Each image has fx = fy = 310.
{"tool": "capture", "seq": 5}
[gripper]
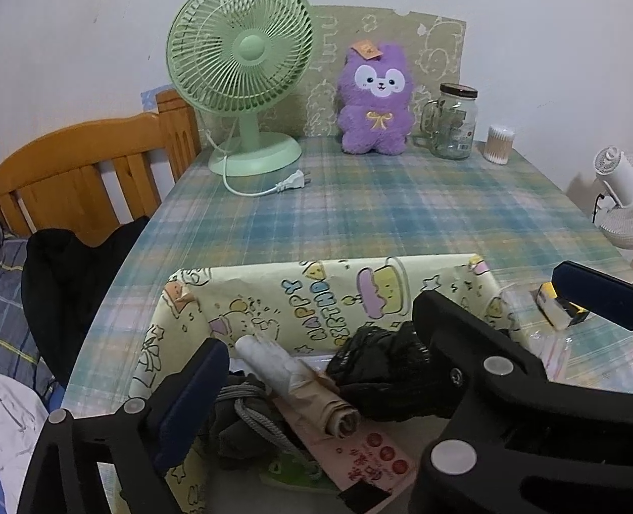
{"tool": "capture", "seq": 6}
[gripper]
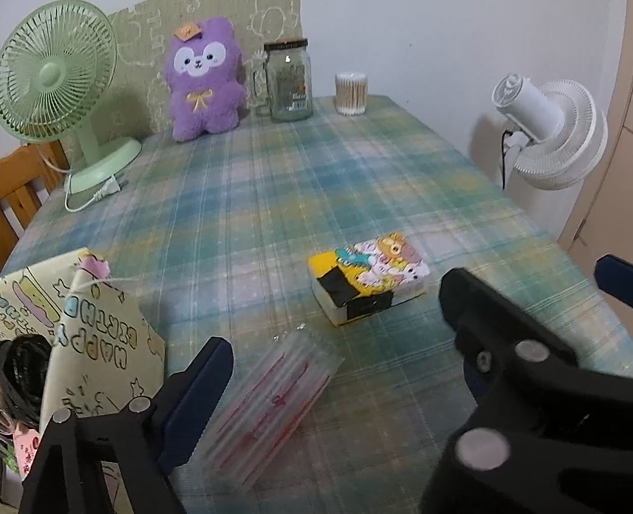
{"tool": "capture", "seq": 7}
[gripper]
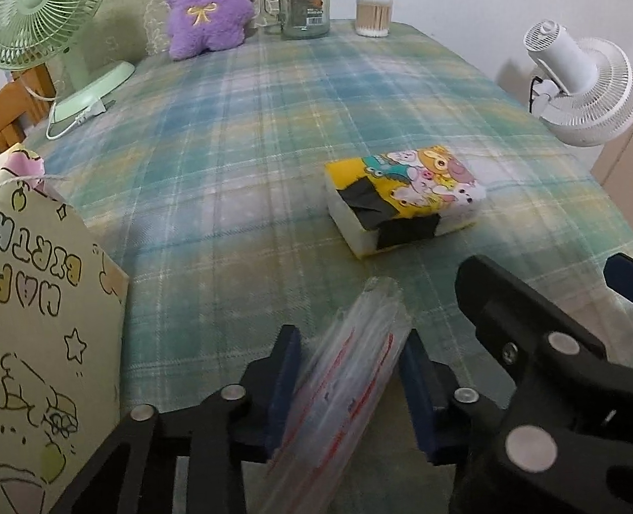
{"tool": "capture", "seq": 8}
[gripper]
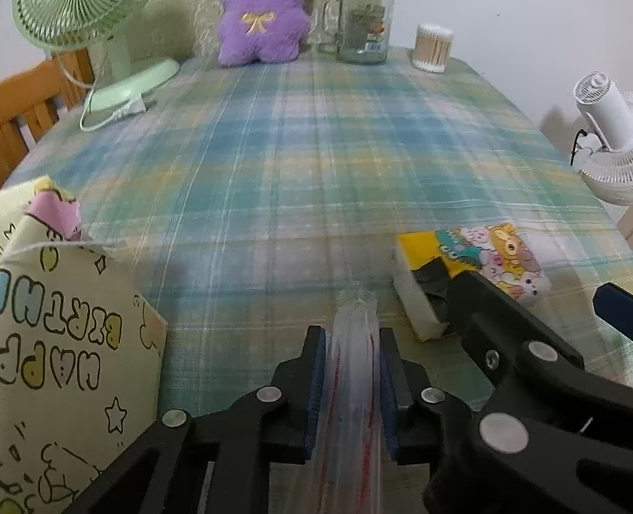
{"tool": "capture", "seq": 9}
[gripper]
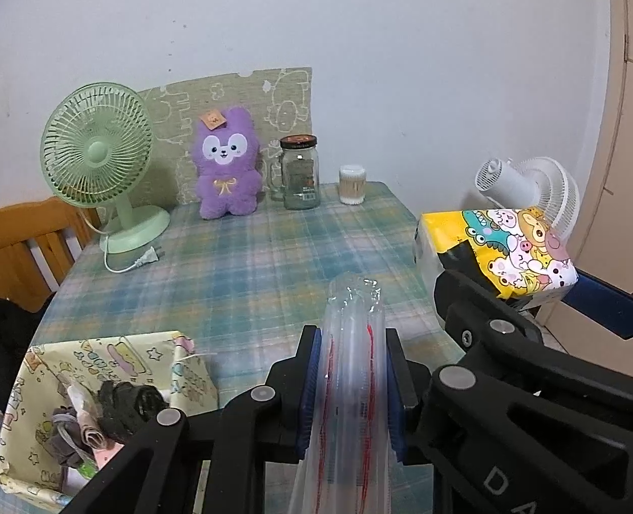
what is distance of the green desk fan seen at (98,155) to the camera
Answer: 388 mm
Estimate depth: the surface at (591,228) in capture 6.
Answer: 855 mm
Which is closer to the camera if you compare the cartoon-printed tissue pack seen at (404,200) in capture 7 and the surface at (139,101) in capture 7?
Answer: The cartoon-printed tissue pack seen at (404,200) in capture 7
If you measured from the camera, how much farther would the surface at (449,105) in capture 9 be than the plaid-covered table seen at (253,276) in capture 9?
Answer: 210 mm
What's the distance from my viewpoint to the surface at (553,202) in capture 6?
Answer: 952 mm
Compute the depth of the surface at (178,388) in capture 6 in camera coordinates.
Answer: 80 mm
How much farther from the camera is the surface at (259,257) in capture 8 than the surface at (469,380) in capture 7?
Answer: 58 mm
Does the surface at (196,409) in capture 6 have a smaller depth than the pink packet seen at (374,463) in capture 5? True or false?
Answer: True
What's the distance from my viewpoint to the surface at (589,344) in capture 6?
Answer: 161 mm
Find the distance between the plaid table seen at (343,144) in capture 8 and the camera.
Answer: 240 mm
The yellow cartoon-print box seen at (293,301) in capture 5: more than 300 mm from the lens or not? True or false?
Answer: False
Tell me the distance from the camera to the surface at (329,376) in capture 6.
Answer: 172 mm
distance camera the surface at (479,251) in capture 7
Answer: 150 mm
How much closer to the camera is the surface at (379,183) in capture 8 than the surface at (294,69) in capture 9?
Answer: 361 mm
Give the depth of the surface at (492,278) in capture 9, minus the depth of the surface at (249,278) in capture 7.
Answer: -34 mm
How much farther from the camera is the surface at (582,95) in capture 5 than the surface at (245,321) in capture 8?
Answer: 347 mm
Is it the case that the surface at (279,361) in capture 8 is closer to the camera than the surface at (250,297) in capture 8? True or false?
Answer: True
